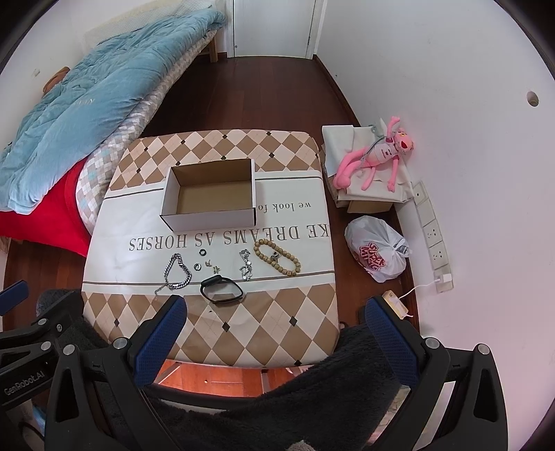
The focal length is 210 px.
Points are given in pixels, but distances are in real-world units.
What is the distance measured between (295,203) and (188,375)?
0.743 m

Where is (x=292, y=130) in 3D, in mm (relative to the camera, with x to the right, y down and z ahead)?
(106, -654, 1207)

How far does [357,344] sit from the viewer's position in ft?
1.036

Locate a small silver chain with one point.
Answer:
(247, 267)

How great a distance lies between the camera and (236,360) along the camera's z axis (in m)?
0.327

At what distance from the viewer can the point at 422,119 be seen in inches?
24.05

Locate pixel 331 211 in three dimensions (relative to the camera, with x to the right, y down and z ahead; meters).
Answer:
(0.258, -0.113, 0.973)

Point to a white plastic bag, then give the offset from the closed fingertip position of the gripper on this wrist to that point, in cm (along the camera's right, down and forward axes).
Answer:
(380, 248), offset (38.6, 1.0, 59.8)

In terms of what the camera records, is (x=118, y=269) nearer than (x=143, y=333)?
No

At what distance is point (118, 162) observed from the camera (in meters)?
0.516

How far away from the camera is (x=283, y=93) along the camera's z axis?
138.7 centimetres

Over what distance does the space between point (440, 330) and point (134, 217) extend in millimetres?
1045

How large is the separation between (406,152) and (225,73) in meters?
1.712

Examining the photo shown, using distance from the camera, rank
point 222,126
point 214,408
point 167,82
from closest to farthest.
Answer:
point 214,408, point 167,82, point 222,126

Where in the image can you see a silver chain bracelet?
[177,271]

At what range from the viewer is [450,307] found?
0.539 meters

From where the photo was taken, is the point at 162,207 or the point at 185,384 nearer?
the point at 162,207

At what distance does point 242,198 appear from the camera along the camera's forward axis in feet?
1.486

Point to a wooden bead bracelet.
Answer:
[278, 257]

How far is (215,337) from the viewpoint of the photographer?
0.341m

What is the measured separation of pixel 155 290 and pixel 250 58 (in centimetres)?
238.8

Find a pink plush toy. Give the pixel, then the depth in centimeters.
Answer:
(376, 156), 80.7 centimeters

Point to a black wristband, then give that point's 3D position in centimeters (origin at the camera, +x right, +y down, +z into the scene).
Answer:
(222, 290), at (-9.8, 10.0, 37.6)
